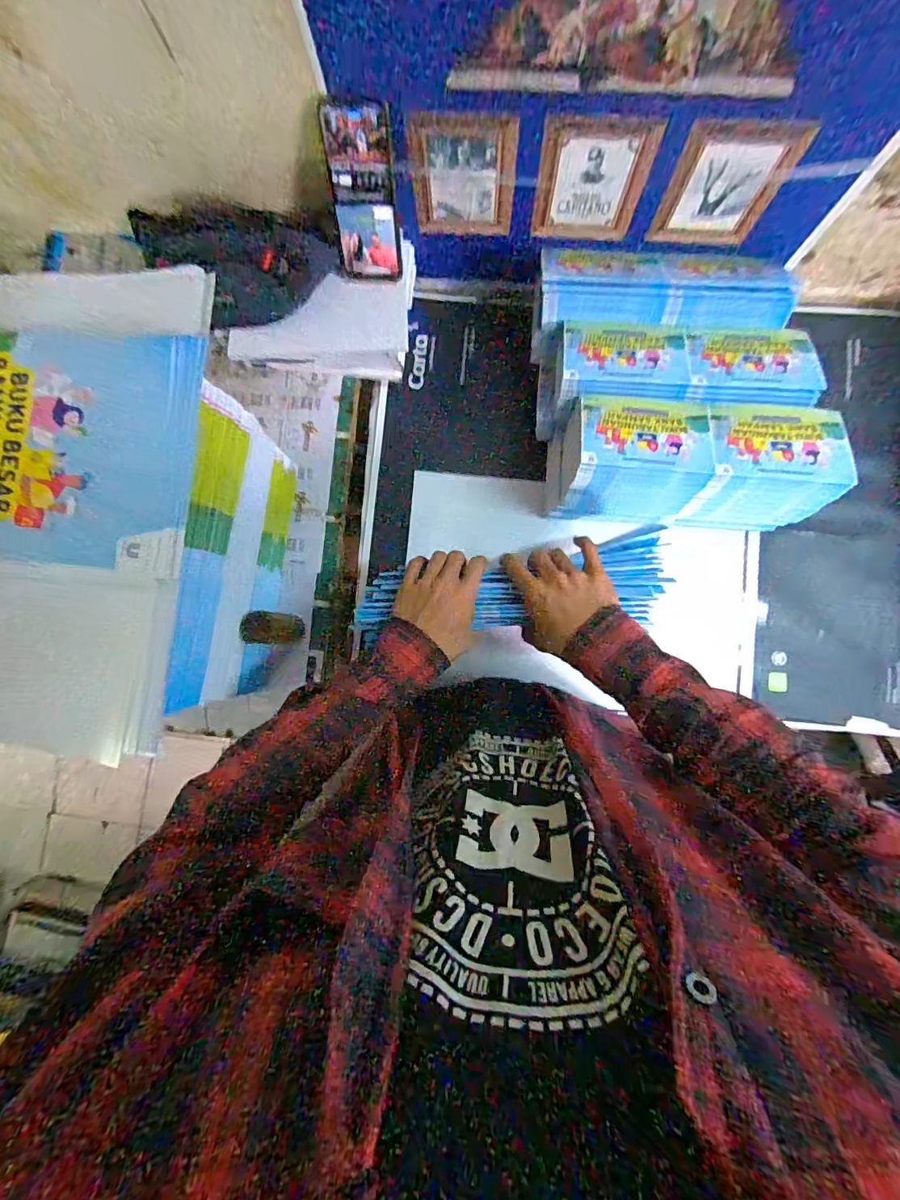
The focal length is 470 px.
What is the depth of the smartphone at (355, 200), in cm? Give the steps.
Edges: (352, 101), (368, 279)
Actual size parallel to the image plane: about 21.1 cm
Size in the image = sqrt((368 - 352)^2 + (279 - 101)^2) = 179 px
Depth = focal length * actual size / size in the image = 470 * 21.1 / 179 = 55.4 cm
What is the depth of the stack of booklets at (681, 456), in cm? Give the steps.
Edges: (548, 456), (857, 474)
Actual size parallel to the image plane: about 40.5 cm
Size in the image = sqrt((857 - 548)^2 + (474 - 456)^2) = 310 px
Depth = focal length * actual size / size in the image = 470 * 40.5 / 310 = 61.4 cm
